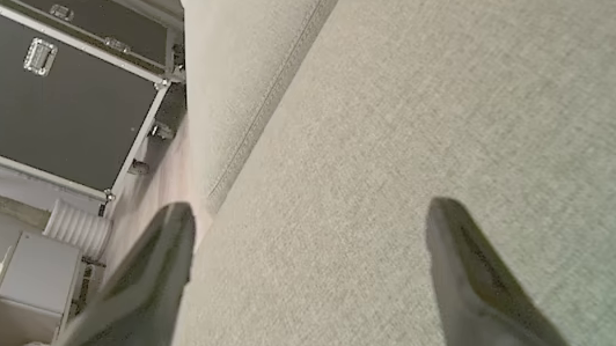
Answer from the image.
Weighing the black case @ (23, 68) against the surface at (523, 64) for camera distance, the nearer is the surface at (523, 64).
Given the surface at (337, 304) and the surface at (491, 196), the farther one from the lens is the surface at (337, 304).
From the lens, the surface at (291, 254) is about 28 centimetres away.
